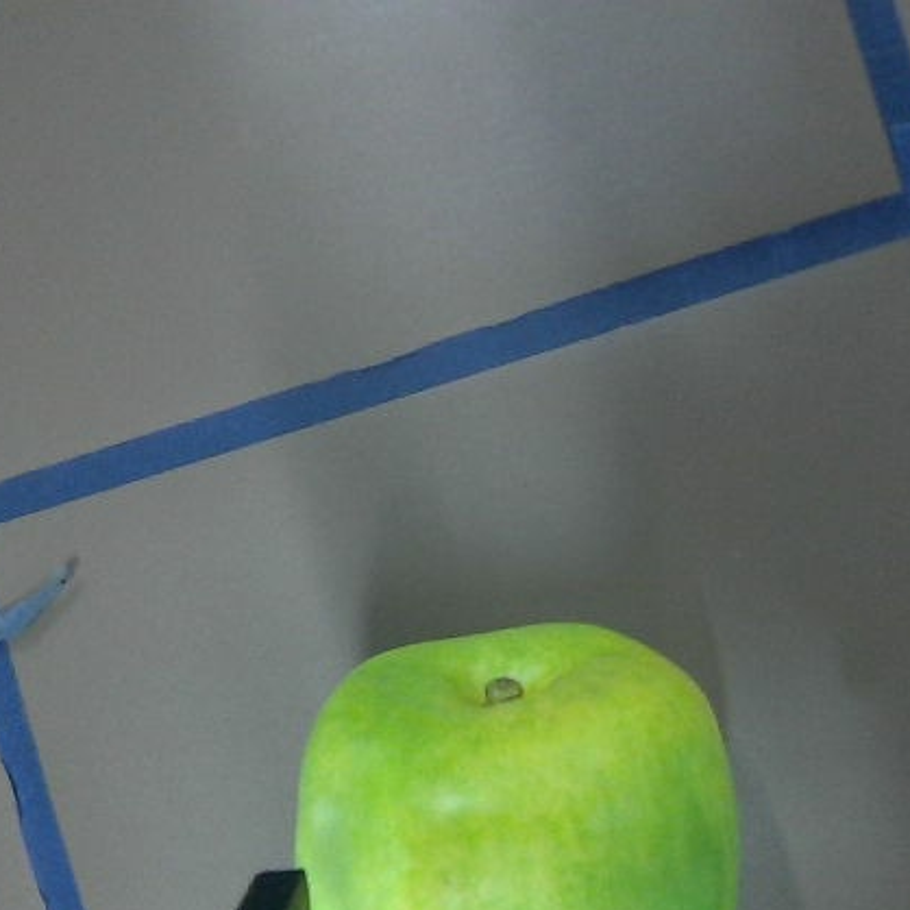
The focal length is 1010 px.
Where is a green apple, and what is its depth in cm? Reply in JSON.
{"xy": [519, 826], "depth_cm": 16.3}
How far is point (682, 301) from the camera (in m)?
0.22
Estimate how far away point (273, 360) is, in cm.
23.2
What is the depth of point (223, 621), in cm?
23.5
